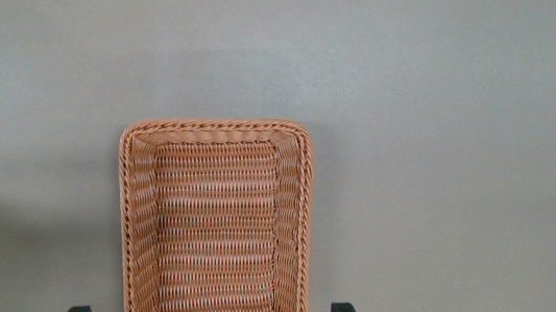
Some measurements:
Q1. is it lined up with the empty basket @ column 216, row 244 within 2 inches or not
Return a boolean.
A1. false

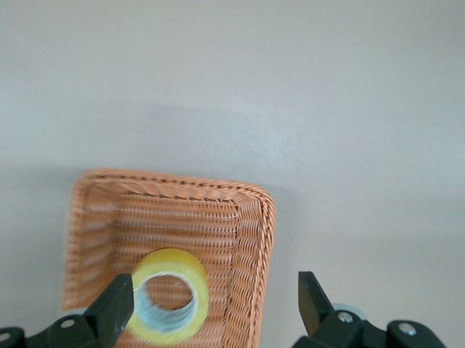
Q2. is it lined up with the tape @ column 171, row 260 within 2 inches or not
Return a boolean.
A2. false

